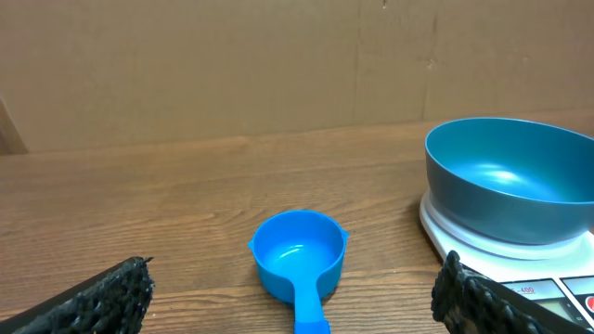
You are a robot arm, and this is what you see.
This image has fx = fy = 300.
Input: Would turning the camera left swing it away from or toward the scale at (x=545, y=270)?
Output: away from
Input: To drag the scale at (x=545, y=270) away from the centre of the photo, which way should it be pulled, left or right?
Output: right
